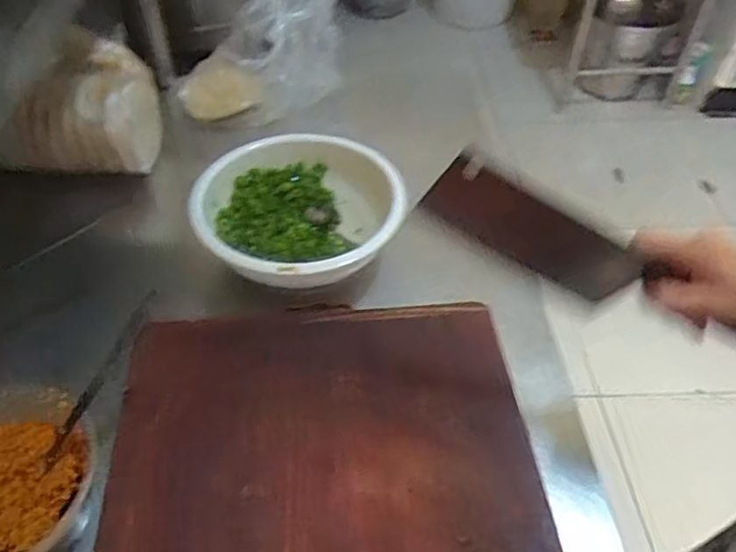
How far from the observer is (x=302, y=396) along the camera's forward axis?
0.593 m

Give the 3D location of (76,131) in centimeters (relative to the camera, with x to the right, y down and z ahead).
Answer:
(-36.7, -18.2, 74.5)

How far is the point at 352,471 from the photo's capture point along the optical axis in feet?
1.777

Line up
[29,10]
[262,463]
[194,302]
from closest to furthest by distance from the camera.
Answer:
[262,463] → [29,10] → [194,302]

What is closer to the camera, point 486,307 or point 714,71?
point 486,307

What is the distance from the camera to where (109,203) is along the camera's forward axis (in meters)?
0.814

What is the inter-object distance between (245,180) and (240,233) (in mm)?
78

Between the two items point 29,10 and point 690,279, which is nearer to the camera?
point 690,279

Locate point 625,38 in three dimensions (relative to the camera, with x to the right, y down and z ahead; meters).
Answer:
(0.871, -0.809, 2.132)

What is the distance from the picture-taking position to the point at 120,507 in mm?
488

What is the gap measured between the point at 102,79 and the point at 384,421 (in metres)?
0.565

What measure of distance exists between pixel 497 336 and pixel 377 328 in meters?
0.128

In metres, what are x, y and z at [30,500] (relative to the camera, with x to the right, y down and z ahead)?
(-0.282, 0.188, 0.492)

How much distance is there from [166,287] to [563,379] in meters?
0.549

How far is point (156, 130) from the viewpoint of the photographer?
2.629ft

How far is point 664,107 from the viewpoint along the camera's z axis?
225.2cm

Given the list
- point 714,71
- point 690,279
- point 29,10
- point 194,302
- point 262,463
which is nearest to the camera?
point 690,279

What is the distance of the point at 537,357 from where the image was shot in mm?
641

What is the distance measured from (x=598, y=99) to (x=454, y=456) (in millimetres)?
2032

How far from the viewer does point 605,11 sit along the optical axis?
2172 mm

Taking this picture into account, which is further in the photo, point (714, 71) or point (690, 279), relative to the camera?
point (714, 71)

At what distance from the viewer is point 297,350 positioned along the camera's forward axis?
62.8 cm

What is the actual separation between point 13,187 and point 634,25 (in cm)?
208.9
